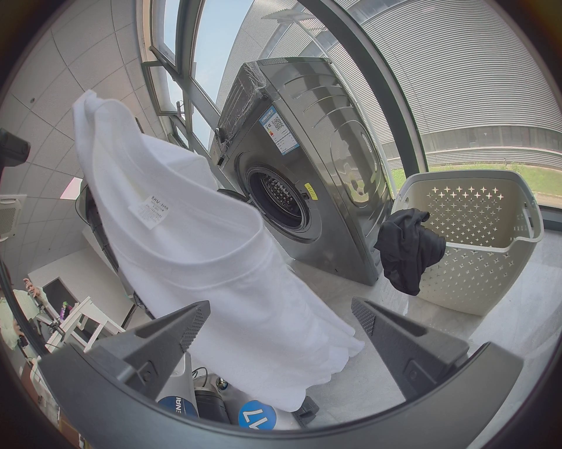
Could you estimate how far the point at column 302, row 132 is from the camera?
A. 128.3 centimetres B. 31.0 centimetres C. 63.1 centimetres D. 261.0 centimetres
B. 31.0 centimetres

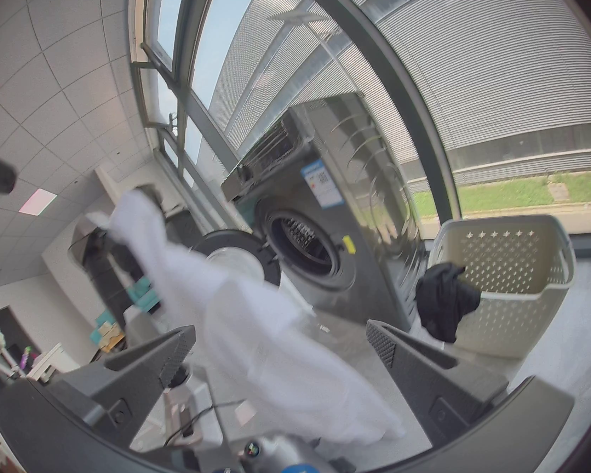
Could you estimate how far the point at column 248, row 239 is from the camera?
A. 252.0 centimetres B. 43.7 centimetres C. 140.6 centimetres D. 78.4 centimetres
D. 78.4 centimetres

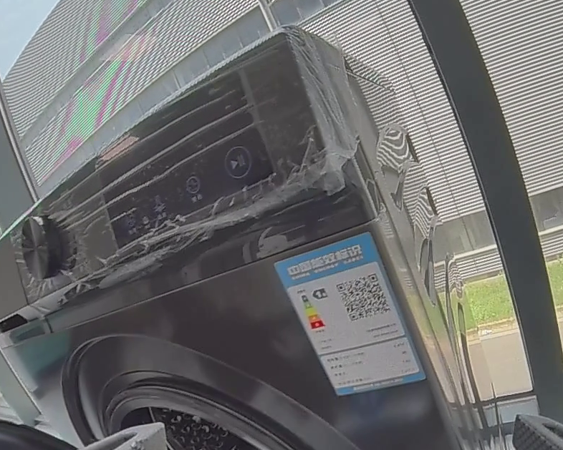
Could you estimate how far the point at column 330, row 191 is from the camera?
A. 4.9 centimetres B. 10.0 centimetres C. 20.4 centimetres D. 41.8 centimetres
C. 20.4 centimetres

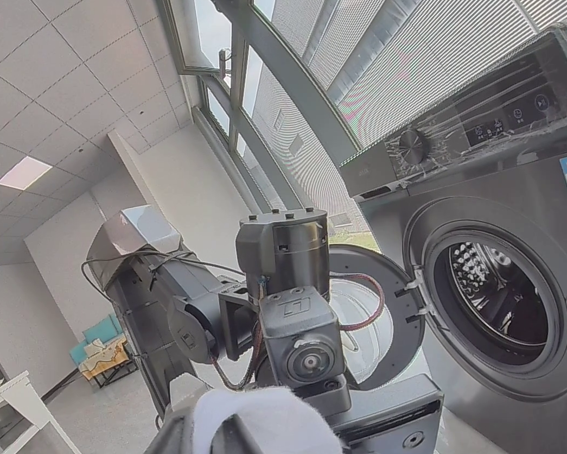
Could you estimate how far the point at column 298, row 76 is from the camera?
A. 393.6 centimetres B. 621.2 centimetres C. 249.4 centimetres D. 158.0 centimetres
D. 158.0 centimetres

